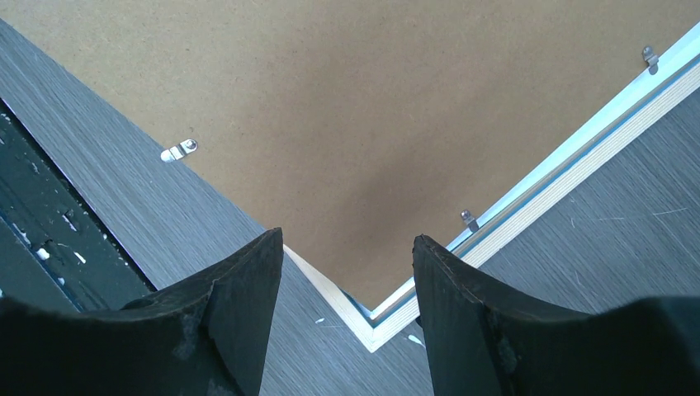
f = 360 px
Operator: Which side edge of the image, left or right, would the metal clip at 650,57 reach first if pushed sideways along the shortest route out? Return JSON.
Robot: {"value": "right"}
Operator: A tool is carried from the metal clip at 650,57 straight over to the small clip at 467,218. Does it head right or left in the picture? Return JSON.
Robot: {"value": "left"}
